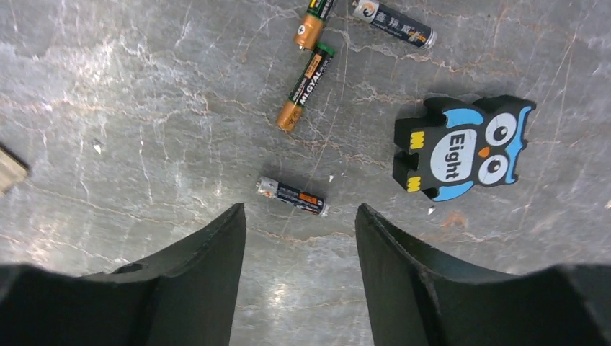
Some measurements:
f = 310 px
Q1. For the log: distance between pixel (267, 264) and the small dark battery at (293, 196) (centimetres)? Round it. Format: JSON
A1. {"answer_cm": 6}

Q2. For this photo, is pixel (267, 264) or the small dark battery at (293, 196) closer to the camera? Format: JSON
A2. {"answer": "small dark battery at (293, 196)"}

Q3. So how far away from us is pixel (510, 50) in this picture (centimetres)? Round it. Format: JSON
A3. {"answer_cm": 16}

